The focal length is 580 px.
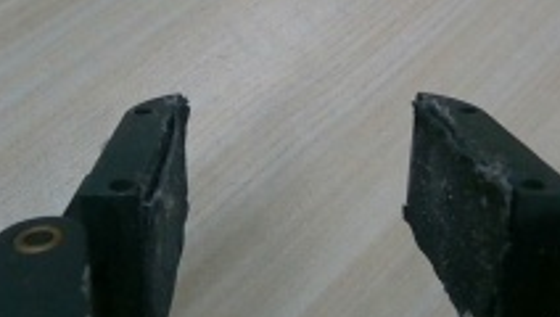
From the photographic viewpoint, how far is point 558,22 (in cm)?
18.7

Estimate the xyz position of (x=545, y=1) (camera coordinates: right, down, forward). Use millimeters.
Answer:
(88, -52, 189)

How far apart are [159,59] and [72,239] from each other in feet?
0.31

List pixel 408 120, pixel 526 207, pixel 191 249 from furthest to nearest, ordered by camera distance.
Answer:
pixel 408 120 → pixel 191 249 → pixel 526 207

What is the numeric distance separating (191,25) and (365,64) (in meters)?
0.05

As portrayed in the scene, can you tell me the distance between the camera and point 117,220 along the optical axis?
0.07 m

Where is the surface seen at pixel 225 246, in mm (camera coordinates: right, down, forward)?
(-13, 21, 142)

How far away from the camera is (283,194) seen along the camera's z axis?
0.491 ft

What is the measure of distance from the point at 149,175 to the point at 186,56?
8.6 cm

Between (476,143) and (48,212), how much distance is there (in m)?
0.10

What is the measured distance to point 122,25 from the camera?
15.7cm

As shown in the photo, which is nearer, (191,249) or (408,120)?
(191,249)

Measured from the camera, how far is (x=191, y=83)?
0.15m

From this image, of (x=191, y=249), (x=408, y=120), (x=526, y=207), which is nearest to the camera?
(x=526, y=207)

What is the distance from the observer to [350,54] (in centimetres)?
16.8

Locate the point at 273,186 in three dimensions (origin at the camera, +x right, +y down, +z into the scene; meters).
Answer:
(-0.002, 0.007, 0.150)

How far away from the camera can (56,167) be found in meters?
0.14

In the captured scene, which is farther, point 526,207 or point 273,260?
point 273,260

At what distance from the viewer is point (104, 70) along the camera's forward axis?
0.15m

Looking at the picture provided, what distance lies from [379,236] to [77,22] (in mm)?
100

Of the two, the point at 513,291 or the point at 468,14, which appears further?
the point at 468,14

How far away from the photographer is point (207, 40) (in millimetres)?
160

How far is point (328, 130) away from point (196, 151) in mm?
37
